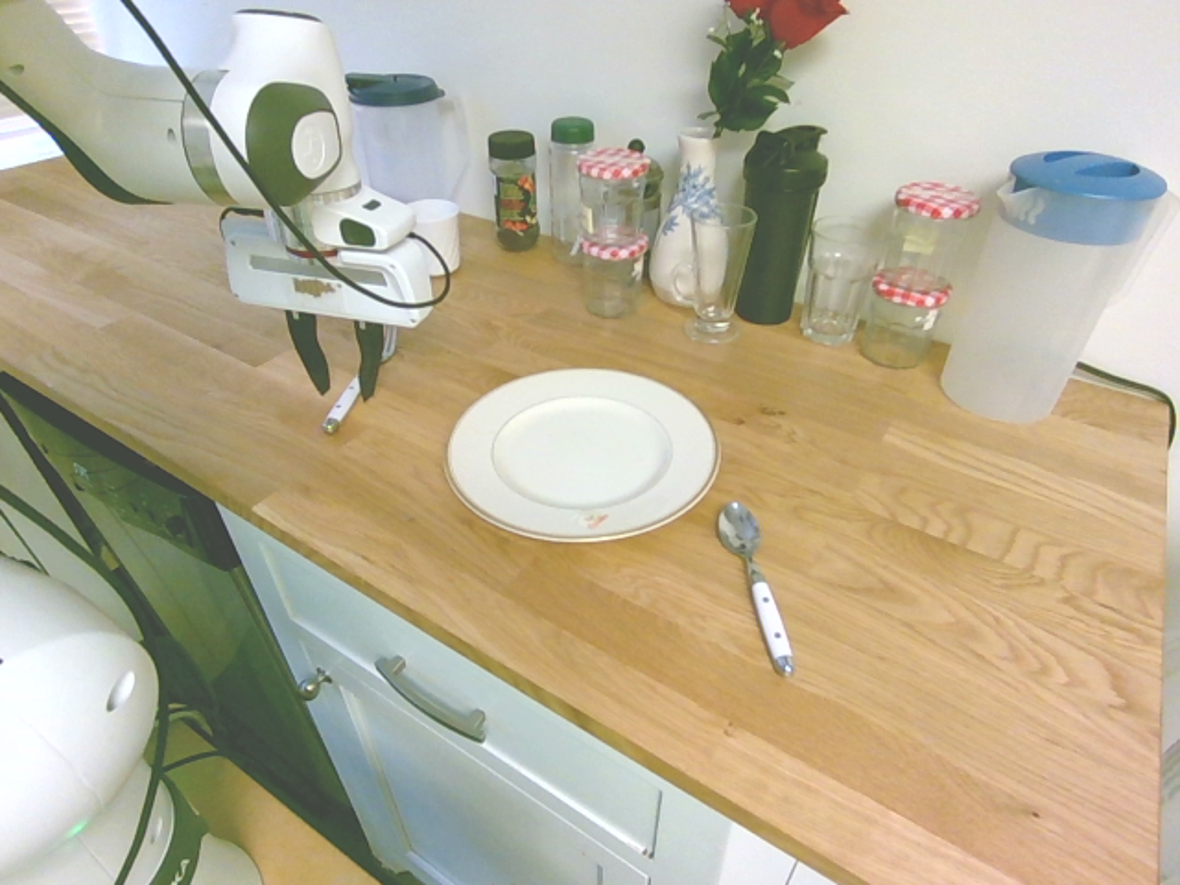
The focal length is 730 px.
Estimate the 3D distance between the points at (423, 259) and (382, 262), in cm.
4.6
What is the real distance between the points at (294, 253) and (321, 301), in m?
0.052
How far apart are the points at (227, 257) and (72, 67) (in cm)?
22.9
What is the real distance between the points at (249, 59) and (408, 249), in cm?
18.8
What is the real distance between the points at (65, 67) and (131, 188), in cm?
8.8
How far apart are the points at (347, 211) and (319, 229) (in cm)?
2.8
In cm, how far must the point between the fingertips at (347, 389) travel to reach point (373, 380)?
4.6
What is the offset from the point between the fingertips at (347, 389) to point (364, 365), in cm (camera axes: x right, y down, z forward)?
2.9, -2.1, -3.8
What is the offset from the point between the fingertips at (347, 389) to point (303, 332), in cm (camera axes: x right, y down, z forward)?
-3.0, -5.4, -4.2
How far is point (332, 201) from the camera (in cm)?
62.2
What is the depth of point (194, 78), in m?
0.506
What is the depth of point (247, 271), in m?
0.693
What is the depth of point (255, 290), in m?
0.703
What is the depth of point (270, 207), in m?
0.543
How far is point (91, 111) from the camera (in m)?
0.495
